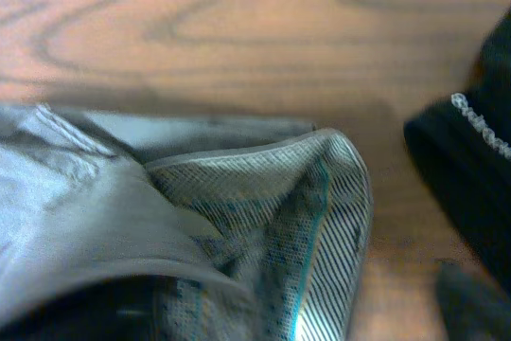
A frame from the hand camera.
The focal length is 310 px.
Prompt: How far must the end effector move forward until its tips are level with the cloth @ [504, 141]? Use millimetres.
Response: 74mm.

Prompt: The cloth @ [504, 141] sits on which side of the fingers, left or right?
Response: Right.

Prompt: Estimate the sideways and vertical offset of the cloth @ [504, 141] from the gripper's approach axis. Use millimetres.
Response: Right by 105mm / up by 20mm.

